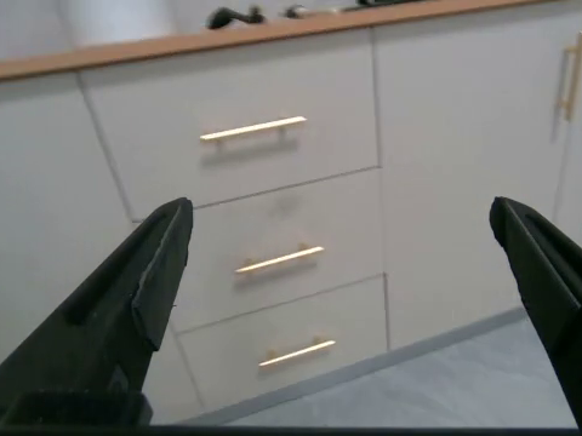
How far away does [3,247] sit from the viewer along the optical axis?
547mm

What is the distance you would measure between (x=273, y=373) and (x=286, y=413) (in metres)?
0.102

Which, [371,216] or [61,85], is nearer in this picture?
[61,85]

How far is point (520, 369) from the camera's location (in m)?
0.841

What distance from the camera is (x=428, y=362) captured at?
89.8cm

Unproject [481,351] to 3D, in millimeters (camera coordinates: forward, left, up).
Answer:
(897, -445, -313)

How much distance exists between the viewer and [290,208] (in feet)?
2.080

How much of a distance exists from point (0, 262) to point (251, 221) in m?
0.341

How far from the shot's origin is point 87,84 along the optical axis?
484 mm

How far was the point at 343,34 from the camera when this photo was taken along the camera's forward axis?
537 millimetres

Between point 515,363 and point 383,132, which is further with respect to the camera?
point 515,363

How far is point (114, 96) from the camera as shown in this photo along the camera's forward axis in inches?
19.59

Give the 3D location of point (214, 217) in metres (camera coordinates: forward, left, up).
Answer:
(0.606, 0.115, 0.001)

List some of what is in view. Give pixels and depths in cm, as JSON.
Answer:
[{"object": "drawers", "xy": [280, 182], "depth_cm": 60.9}]

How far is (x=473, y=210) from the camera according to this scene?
0.750 m

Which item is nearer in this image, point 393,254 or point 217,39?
point 217,39

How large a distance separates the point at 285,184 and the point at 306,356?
0.402 metres

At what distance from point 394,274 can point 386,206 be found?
0.156 meters
